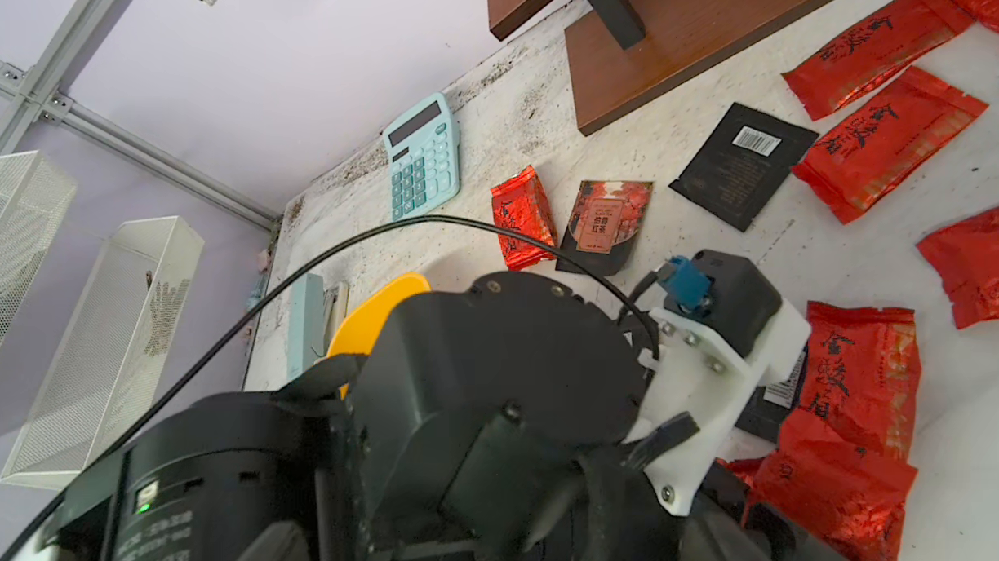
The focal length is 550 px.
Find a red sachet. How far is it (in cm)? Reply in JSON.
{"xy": [917, 113], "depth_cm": 36.3}
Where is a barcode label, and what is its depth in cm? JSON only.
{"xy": [754, 140], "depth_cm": 44.1}
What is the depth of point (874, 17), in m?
0.407
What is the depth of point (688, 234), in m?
0.449
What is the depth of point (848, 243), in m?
0.369
